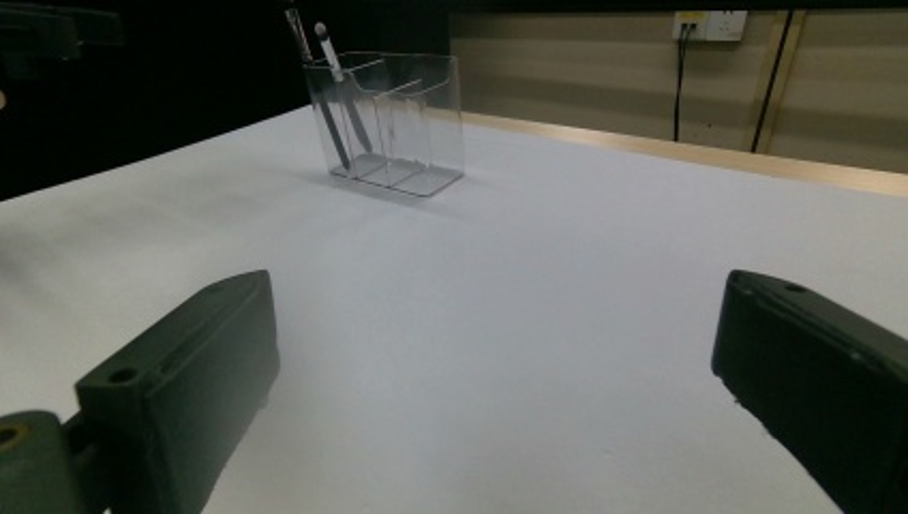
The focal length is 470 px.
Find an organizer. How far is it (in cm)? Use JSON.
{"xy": [386, 101], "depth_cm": 35.6}
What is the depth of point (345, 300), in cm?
27.7
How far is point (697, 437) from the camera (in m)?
0.182
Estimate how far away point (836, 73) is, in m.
1.146
